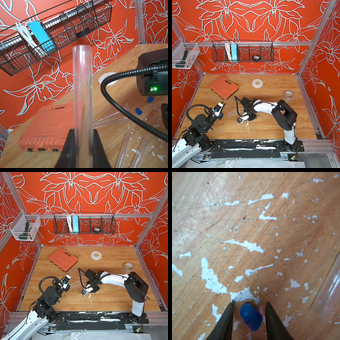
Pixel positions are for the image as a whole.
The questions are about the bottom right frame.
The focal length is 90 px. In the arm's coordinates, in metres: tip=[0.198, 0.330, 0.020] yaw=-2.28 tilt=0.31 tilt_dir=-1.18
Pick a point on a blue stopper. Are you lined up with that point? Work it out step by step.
Blue stopper: pixel (250, 316)
Spot straight below the gripper: (250, 307)
Offset right in the picture ≈ -0.001 m
Offset up in the picture ≈ -0.002 m
Picture right, in the arm's axes = (cos(yaw), sin(yaw)) = (cos(-2.28), sin(-2.28)) = (-0.651, -0.759)
Picture up, in the arm's axes = (-sin(yaw), cos(yaw)) = (0.759, -0.651)
Move = offset right × picture right + offset up × picture up = -0.001 × (-0.651, -0.759) + (-0.002) × (0.759, -0.651) = (-0.001, 0.002) m
Goal = tip + move = (0.198, 0.330) + (-0.001, 0.002) = (0.197, 0.332) m
Distance to move = √((-0.001)² + 0.002²) = 0.002 m
Lined up (within 0.02 m)? 0.002 < 0.02, so yes
